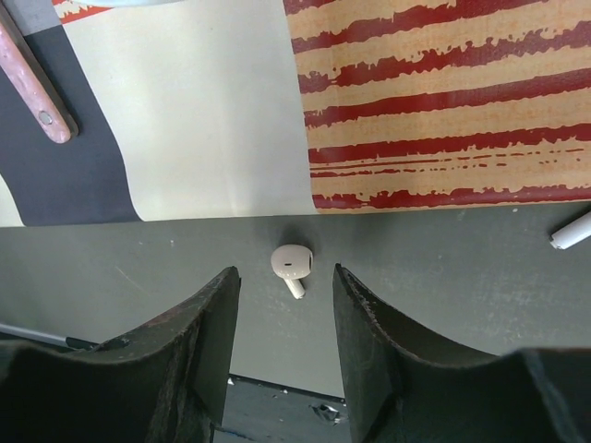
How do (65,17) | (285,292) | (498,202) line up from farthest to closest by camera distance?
(285,292) → (65,17) → (498,202)

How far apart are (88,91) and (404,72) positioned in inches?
5.07

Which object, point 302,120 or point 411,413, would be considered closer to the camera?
point 411,413

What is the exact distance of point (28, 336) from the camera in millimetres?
297

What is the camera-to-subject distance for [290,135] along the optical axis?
13.0 cm

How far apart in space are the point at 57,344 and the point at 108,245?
0.146 m

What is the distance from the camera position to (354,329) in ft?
0.318

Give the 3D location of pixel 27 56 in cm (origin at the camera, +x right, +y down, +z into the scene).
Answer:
(-11.0, -6.9, 14.7)

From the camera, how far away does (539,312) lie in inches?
5.63

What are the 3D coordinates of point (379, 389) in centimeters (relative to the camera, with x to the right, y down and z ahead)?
(1.7, 3.2, 7.1)

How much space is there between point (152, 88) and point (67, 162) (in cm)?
7.1

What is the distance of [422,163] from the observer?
0.380ft

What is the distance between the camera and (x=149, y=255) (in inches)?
7.78

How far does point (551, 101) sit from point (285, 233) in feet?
0.343

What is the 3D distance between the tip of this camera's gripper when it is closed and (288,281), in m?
0.018

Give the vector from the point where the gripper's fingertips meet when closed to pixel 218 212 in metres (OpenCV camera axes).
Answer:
(-0.030, -0.025, 0.010)

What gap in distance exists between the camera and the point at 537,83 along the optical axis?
99 millimetres

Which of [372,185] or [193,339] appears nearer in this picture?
[193,339]

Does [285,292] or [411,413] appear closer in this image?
[411,413]

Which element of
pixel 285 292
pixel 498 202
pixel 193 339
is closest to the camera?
pixel 193 339

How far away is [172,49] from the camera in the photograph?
5.13 inches

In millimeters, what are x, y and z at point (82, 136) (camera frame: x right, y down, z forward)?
(-98, -41, 166)

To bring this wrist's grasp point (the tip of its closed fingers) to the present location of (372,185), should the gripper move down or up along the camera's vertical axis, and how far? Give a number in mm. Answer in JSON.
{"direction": "up", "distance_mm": 34}

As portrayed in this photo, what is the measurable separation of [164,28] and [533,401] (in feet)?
0.475

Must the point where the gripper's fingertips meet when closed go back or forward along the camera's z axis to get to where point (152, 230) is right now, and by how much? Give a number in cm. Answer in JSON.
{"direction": "forward", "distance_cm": 3.7}

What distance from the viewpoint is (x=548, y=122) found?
0.332 ft

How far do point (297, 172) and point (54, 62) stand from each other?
114 mm
